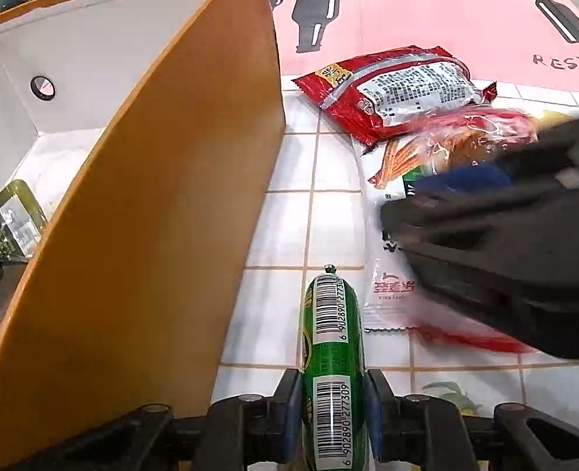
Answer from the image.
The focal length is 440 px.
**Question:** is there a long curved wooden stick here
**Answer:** no

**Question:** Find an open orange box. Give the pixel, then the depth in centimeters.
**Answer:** <149, 214>, 11.7 cm

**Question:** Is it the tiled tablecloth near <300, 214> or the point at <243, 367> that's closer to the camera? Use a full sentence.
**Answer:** Comparing the tiled tablecloth near <300, 214> and the point at <243, 367>, the smaller distance from the camera belongs to the point at <243, 367>.

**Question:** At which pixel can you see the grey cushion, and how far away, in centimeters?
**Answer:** This image doesn't seem to have a grey cushion in it.

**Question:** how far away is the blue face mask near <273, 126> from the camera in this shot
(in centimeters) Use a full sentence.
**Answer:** I don't see the blue face mask anywhere in the frame.

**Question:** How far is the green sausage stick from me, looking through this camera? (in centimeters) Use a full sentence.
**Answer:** The green sausage stick has a depth from the camera of 14.1 cm.

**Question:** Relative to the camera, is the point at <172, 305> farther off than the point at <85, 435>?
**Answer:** yes

